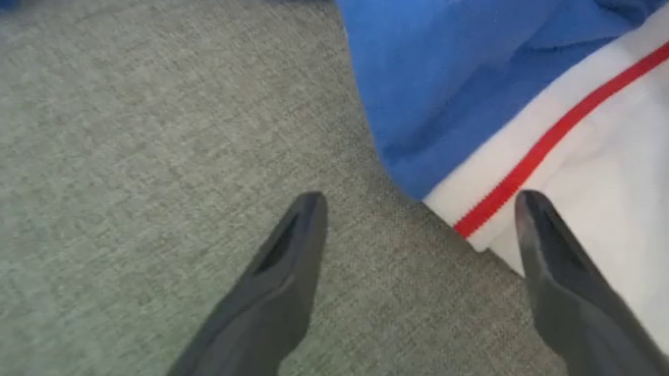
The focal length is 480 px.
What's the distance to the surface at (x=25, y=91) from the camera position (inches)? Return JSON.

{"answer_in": 5.7}

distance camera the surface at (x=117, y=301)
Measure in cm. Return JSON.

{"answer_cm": 12.3}

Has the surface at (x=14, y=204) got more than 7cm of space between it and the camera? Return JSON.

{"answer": true}

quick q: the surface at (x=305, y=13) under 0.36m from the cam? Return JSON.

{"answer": true}

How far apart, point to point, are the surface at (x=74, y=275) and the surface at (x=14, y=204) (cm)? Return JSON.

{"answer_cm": 2.4}

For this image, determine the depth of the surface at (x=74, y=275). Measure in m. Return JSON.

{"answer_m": 0.125}

